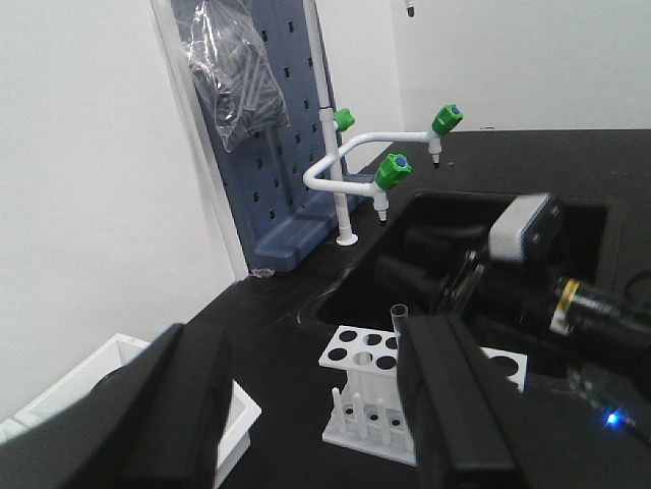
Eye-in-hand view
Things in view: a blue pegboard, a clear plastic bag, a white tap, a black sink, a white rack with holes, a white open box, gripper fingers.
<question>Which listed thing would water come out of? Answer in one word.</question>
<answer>Tap</answer>
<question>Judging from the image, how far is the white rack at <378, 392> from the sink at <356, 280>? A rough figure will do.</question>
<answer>roughly 386 millimeters</answer>
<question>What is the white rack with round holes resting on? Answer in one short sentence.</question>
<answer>The white rack is resting on the black countertop.</answer>
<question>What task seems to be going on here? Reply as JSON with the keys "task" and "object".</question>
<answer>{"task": "handling a tube at a rack", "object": "tube"}</answer>
